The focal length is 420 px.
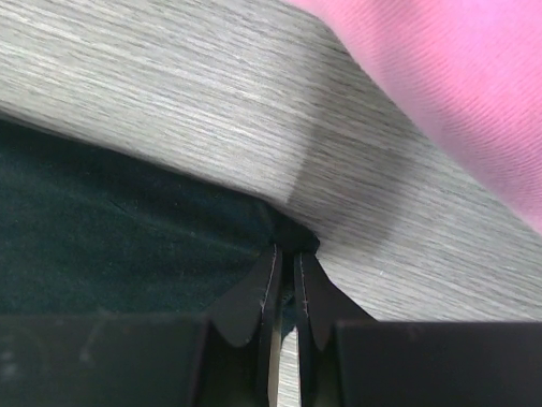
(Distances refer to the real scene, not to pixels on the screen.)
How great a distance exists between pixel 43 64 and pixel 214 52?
0.055 m

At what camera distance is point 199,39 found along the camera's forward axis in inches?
4.91

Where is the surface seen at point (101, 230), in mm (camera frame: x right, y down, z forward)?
(-61, 10, 154)

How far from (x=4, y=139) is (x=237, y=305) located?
0.107 m

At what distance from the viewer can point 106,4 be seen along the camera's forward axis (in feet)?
0.408

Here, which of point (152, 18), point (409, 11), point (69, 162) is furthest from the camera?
point (69, 162)

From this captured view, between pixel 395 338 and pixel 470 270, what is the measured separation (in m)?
0.131

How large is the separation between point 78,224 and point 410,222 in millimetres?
118

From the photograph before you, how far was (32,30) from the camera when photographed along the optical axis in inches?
5.15

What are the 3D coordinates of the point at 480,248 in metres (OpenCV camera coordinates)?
(0.074, 0.016, 0.143)

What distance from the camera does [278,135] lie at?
135mm

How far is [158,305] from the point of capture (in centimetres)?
16.6

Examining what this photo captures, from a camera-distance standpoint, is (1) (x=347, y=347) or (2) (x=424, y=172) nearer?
(1) (x=347, y=347)

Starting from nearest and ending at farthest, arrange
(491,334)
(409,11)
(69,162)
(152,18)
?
1. (491,334)
2. (409,11)
3. (152,18)
4. (69,162)

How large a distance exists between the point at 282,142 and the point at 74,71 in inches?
2.71

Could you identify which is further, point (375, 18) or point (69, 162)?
point (69, 162)

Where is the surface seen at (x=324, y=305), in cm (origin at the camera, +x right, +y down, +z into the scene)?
(1.2, 2.2, 9.0)

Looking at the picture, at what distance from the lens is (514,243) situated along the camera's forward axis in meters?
0.141

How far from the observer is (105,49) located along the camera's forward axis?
130 millimetres

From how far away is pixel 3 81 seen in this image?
14.0 centimetres

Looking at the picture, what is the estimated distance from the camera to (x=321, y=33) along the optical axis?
0.391ft

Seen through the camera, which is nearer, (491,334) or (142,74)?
(491,334)

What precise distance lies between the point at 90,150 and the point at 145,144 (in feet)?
0.063
